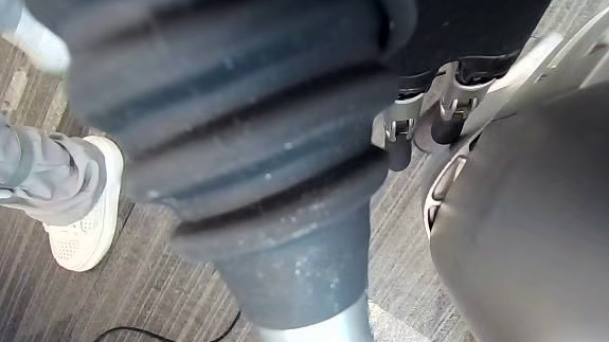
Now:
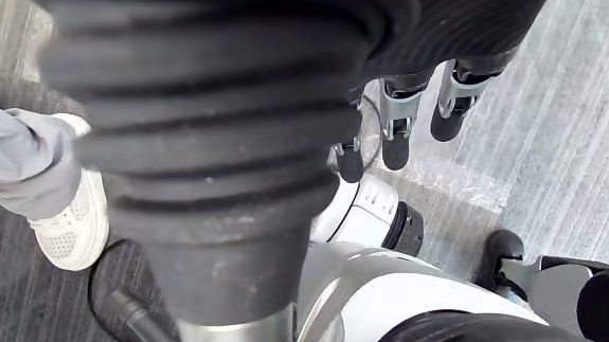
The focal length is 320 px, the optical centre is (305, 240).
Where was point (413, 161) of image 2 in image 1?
[391, 330]
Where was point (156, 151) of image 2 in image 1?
moved
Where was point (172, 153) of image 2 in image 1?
moved
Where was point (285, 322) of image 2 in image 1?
on the gripper
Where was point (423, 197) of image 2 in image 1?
out of view
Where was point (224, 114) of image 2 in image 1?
on the gripper
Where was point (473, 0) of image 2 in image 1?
on the gripper
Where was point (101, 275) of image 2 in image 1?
out of view
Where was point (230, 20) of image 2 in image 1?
on the gripper
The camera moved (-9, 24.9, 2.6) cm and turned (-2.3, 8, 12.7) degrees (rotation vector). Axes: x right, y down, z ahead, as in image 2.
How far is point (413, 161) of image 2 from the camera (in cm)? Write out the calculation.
Same point in image 1: (391, 330)
Lens distortion: small
Without the rotation = (391, 330) rotated by (2.3, -8, -12.7) degrees = (360, 298)
Disparity in y = 298 − 161 = 137 px
Pixels from centre = 298 − 240 = 58 px
Depth = (focal length × move down − pixels from centre × move ahead) / disparity = (320 × 24.9 − 58 × 2.6) / 137 = (7968 − 150.8) / 137 = 7817.2 / 137 = 57.1 cm
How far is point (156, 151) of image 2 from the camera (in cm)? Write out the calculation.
Same point in image 1: it moved, so can't triangulate
Depth by eye ≈ 4.6 cm
